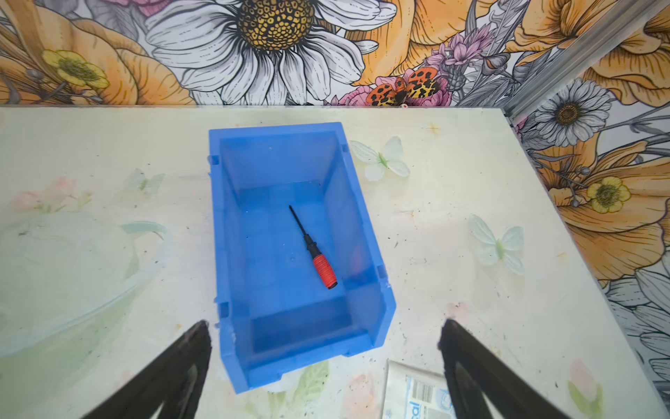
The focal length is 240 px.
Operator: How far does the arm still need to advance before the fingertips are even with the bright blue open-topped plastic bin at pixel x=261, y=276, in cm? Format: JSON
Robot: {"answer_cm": 17.9}
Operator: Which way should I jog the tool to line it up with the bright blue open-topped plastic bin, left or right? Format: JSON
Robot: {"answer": "left"}
